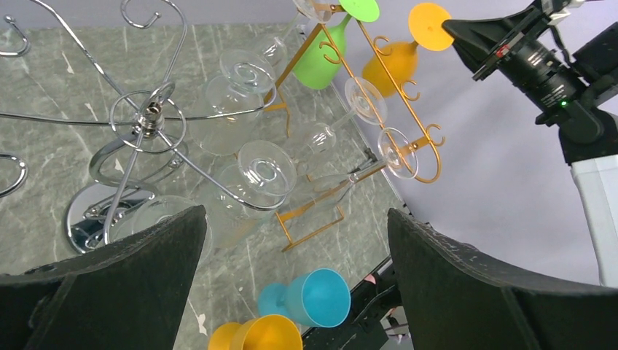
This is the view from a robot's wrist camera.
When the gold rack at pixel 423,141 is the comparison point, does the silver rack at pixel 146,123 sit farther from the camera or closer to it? closer
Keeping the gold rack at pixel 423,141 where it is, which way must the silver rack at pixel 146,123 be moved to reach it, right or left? right
